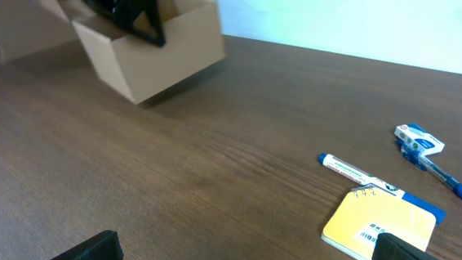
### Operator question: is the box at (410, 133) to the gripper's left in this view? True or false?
false

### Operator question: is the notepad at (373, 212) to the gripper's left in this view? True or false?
false

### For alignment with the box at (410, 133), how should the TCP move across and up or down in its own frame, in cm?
Move 21 cm right and 6 cm down.

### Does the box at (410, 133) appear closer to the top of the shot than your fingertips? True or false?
True.

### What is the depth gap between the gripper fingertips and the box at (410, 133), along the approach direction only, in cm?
It's 25 cm.

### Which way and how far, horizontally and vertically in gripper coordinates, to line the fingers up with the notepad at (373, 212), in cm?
Go 12 cm right and 9 cm down.

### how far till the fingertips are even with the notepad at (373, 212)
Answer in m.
0.14 m along the approach axis.

